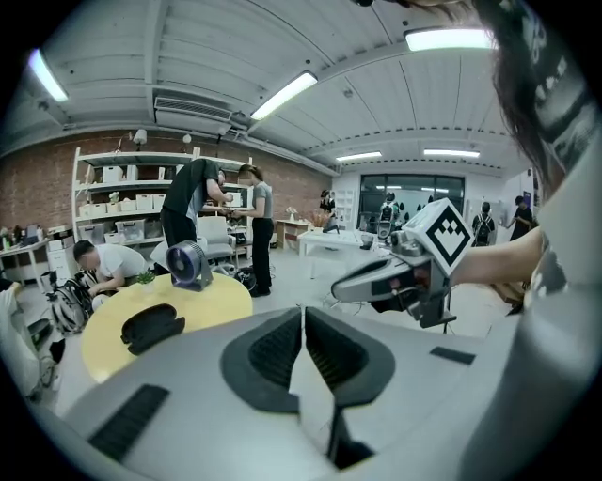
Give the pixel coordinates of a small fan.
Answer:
(188, 265)
